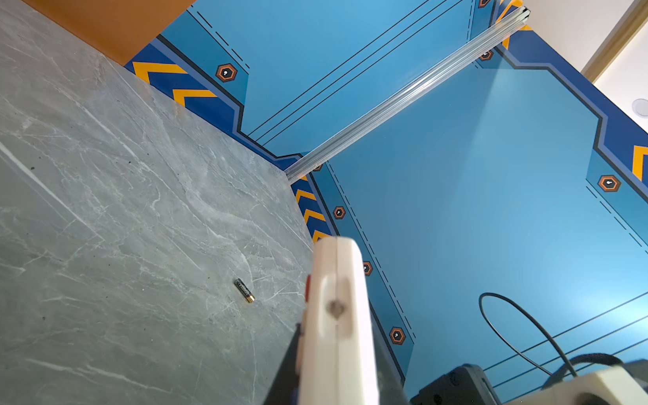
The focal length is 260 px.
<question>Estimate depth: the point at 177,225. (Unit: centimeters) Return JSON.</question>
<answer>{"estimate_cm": 40.1}</answer>
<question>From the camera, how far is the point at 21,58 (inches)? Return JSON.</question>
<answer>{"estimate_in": 12.4}</answer>
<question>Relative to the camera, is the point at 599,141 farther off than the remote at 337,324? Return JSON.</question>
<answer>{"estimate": true}</answer>
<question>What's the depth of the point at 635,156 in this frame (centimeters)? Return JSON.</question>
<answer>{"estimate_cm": 63.6}</answer>
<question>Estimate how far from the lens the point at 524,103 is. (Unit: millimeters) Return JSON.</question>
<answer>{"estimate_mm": 760}</answer>
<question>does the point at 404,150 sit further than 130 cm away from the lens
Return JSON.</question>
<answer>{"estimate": false}</answer>
